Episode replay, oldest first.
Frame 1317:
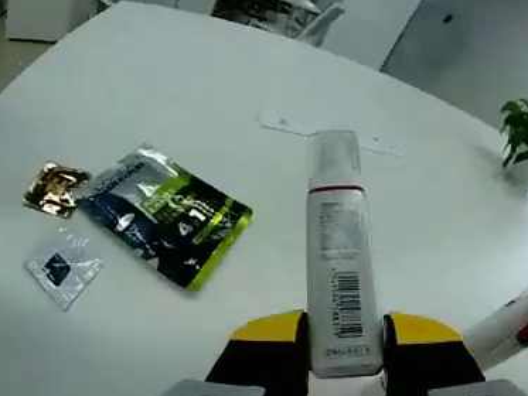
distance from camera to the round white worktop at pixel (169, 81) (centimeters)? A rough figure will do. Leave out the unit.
47

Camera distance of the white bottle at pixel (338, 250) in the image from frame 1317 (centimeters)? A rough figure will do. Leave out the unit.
12

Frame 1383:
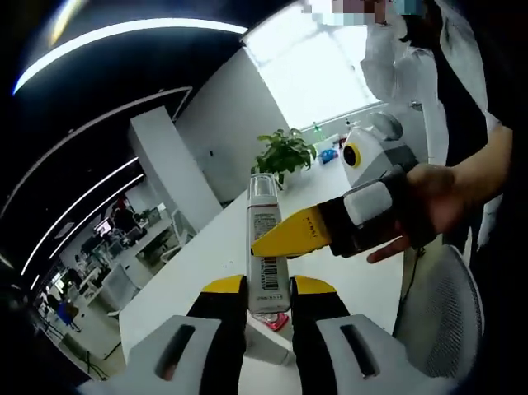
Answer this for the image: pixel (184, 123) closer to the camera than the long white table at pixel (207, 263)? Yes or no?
No.

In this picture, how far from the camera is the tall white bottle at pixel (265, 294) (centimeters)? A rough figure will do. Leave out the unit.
10

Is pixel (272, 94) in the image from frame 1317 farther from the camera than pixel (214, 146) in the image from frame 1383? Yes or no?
No.

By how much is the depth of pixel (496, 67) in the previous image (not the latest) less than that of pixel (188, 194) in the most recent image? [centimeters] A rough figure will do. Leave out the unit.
88

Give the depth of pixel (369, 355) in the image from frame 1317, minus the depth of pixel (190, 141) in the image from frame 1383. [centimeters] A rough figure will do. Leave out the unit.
-355

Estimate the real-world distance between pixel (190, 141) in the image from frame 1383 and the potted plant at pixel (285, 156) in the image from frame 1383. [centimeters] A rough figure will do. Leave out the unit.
347

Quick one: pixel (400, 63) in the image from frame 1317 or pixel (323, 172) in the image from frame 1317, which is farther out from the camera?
pixel (400, 63) in the image from frame 1317

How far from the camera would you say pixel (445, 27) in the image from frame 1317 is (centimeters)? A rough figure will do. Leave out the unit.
249

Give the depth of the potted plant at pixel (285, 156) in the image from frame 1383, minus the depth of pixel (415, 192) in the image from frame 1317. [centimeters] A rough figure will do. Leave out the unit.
46

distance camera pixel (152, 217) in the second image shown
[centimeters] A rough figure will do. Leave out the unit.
323

